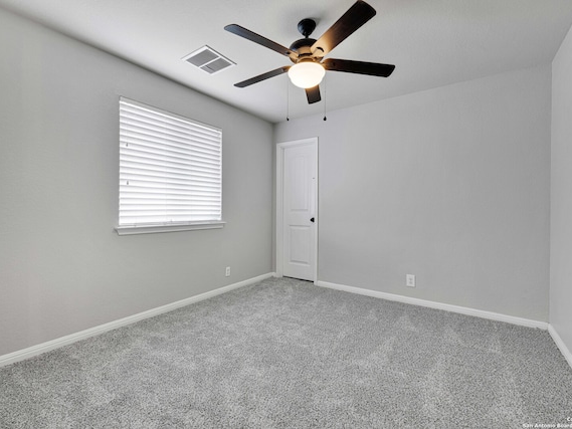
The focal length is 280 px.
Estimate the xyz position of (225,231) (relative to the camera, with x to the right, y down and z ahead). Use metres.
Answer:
(-0.79, 0.23, 3.72)

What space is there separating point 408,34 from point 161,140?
2.46 meters

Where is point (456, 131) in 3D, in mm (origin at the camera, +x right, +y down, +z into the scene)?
(1829, -891, 3012)

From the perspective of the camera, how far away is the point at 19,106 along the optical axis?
2.02 metres

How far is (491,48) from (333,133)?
6.23ft

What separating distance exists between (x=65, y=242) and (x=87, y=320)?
70 cm

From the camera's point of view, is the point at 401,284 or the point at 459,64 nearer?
the point at 459,64

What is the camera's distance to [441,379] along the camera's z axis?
183cm

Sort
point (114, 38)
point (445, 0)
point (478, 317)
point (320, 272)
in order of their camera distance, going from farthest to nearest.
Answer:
point (320, 272) → point (478, 317) → point (114, 38) → point (445, 0)

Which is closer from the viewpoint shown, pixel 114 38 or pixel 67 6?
pixel 67 6

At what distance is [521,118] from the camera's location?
267cm

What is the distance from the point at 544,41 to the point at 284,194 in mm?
3233

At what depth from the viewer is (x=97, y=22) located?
209 centimetres

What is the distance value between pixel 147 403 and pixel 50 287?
1290 mm

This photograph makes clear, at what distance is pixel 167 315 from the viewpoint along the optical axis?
9.50 feet

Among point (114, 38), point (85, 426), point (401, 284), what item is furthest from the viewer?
point (401, 284)

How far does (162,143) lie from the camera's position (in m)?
2.96

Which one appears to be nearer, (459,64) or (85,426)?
(85,426)

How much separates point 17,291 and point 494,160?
13.8 ft

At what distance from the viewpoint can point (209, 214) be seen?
354 centimetres

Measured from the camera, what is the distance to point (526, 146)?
265cm

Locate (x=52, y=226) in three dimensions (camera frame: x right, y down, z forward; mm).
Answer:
(-1805, 95, 2198)

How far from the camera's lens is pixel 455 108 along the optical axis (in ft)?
9.88
